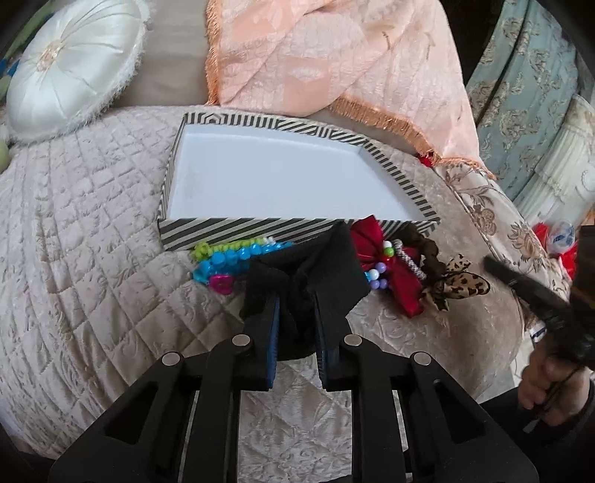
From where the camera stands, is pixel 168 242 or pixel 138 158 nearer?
pixel 168 242

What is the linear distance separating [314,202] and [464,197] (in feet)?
1.851

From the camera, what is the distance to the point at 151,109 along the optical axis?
0.353 metres

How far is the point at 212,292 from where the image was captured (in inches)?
6.16

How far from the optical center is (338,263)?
14.0 centimetres

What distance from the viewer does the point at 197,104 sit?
0.420 meters

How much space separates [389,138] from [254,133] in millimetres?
413

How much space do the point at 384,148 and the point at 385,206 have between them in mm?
283

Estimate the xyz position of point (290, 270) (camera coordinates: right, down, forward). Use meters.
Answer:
(-0.002, 0.016, 0.133)

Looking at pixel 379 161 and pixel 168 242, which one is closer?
pixel 168 242

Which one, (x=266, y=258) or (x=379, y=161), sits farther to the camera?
(x=379, y=161)

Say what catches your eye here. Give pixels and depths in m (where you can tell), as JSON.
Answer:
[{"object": "red bow", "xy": [406, 288], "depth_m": 0.182}, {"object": "leopard-print bow", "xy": [459, 284]}, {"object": "brown scrunchie", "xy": [428, 251], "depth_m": 0.204}, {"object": "white round cushion", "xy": [71, 71]}, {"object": "quilted bedspread", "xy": [82, 238]}, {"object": "striped box", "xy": [260, 227], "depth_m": 0.174}]

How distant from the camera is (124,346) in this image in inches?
4.23

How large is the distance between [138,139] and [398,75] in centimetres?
57.7

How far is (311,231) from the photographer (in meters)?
0.195

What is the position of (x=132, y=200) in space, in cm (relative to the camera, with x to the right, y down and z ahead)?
(-16.5, -4.4, 18.9)

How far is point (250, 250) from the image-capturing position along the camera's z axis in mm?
154

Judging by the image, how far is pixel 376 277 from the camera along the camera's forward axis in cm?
18.5
